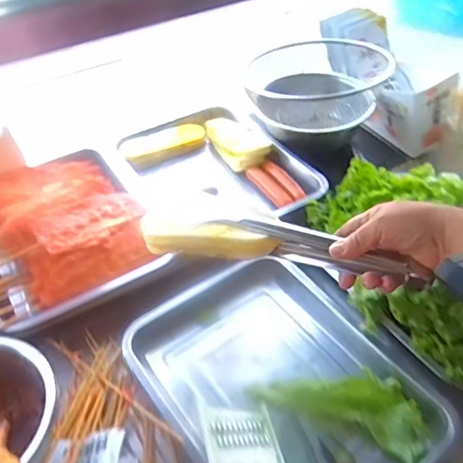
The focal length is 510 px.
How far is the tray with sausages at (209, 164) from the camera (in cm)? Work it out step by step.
Edge pixels: (115, 147), (327, 181)
Real size ≈ 37.5 cm
Size in the image = √((327 − 115)² + (181 − 147)²) = 215 px
Distance = focal length × real size ÷ size in the image = 510 × 37.5 ÷ 215 = 89.0 cm
